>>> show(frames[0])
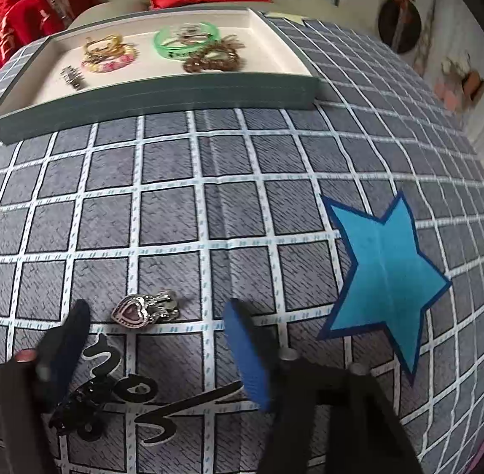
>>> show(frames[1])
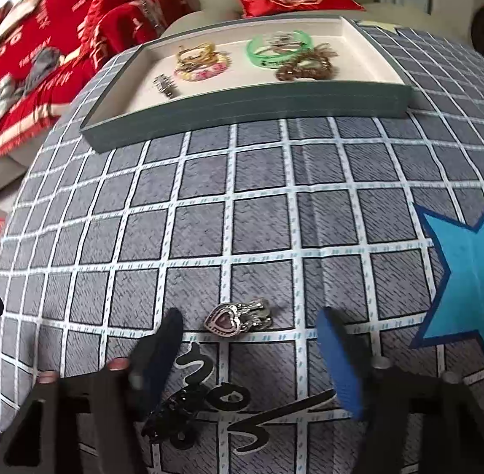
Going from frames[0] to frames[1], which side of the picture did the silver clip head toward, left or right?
right
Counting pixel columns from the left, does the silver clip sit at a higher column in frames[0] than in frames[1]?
no
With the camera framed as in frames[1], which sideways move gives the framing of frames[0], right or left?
right
